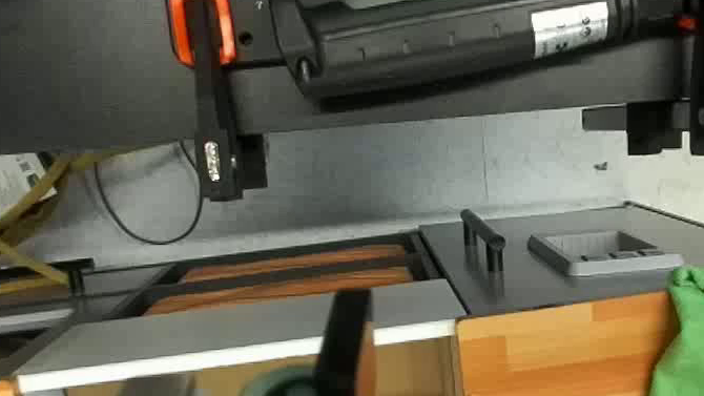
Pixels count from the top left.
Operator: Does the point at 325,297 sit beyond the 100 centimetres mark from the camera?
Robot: No.
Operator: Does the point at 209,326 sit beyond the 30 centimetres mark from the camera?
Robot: Yes.
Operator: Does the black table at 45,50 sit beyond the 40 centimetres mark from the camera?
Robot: Yes.
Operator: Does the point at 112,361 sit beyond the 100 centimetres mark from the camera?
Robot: No.
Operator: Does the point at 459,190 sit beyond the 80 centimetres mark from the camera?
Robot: Yes.
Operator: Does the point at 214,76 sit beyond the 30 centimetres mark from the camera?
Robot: Yes.
